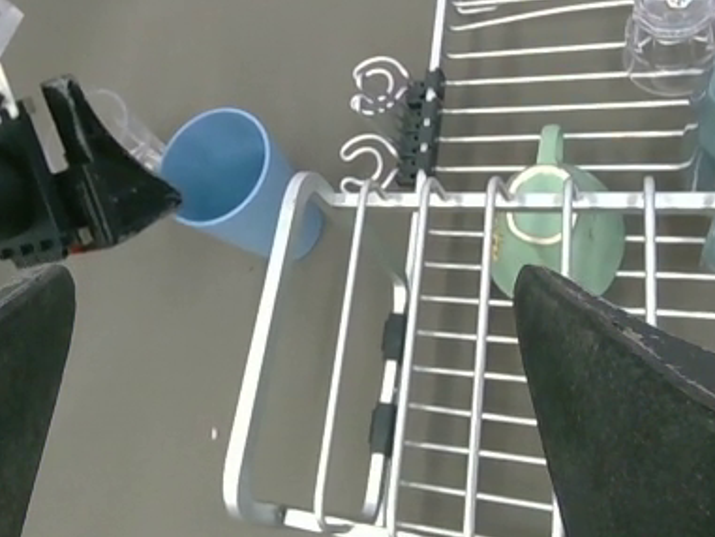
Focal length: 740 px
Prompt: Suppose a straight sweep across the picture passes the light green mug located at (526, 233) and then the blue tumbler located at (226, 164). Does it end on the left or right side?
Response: left

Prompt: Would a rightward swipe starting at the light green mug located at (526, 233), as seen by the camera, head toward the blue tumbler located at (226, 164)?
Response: no

